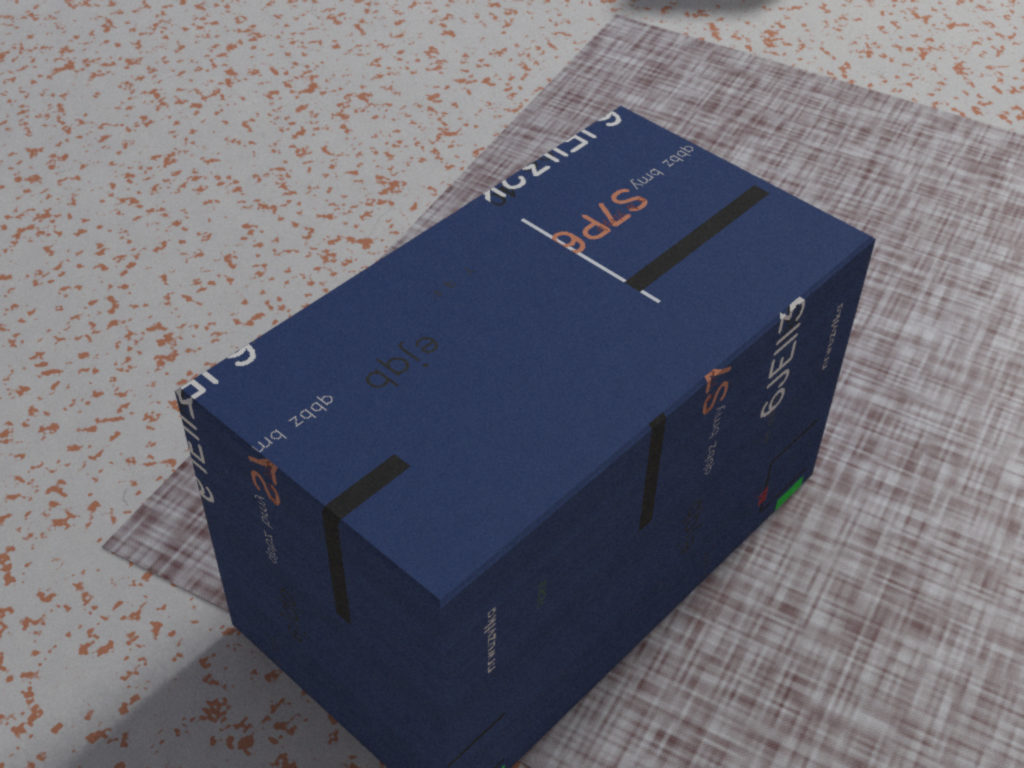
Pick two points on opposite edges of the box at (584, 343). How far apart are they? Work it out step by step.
Actual size ≈ 14.1 cm
Endpoints: (265, 654), (756, 176)
Size in pixels = √((756 − 265)² + (654 − 176)²) = 685 px
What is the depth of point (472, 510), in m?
0.21
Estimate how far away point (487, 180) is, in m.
0.39
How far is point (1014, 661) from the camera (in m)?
0.28
